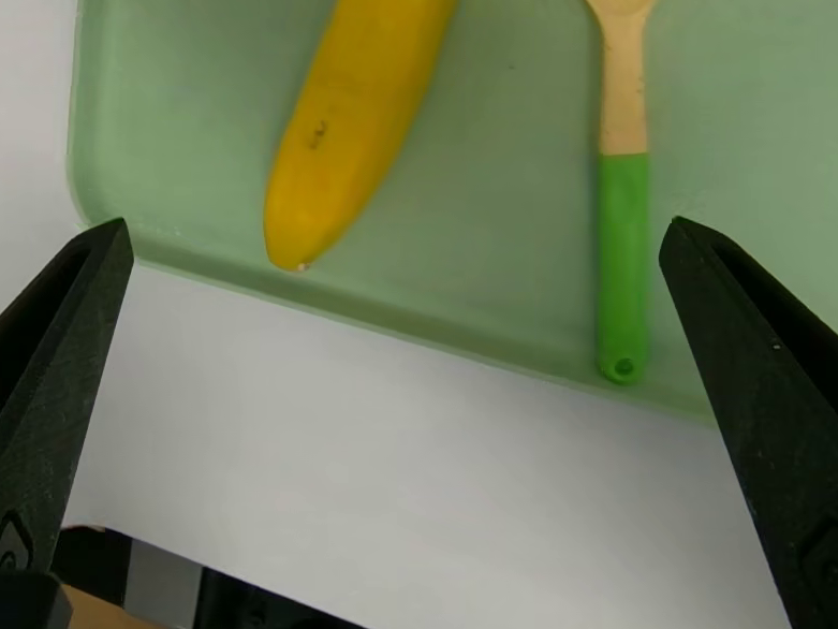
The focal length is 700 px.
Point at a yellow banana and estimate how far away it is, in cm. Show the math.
Pixel: (364, 90)
Endpoints: (317, 54), (426, 87)
Apparent size = √((426 − 317)² + (87 − 54)²) = 114 px
Actual size ≈ 3.4 cm
Depth = focal length × actual size / apparent size = 700 × 3.4 / 114 = 20.9 cm
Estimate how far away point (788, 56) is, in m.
0.204
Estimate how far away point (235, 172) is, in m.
0.264
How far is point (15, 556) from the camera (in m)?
0.074
